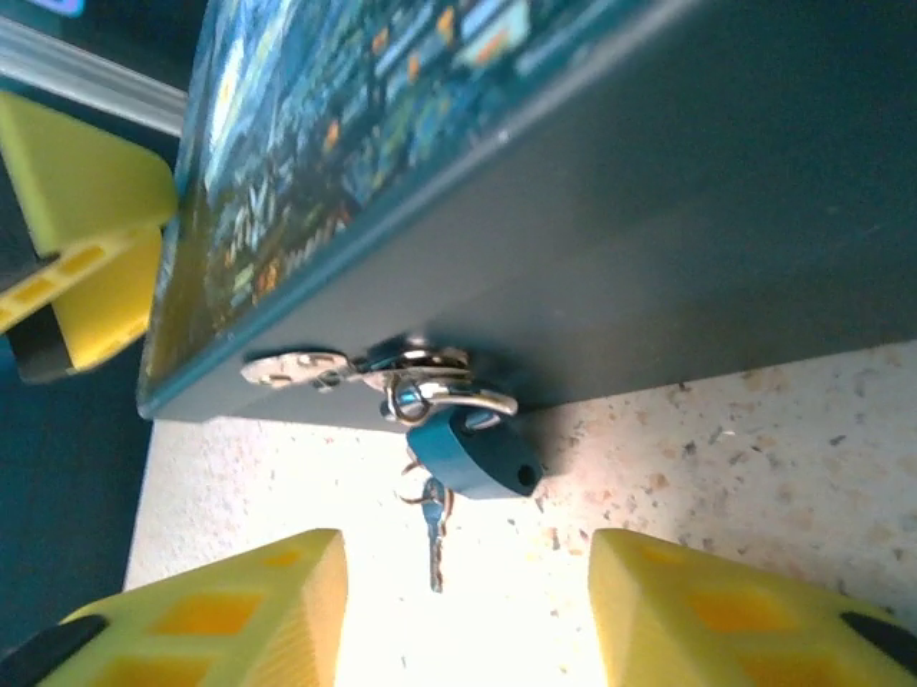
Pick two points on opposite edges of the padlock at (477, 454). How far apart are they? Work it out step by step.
Physical span ~ 2.0 cm
Opposite edges: (445, 487), (510, 422)
Span in pixels = sqrt((510 - 445)**2 + (487 - 422)**2) = 92 px
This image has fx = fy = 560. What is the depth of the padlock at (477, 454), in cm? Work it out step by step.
Depth = focal length * physical span / span in pixels = 560 * 2.0 / 92 = 12.2 cm
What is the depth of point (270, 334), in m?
0.07
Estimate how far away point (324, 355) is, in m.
0.08
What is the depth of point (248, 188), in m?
0.08
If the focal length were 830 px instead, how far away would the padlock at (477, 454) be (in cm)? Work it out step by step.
Depth = focal length * physical span / span in pixels = 830 * 2.0 / 92 = 18.0 cm
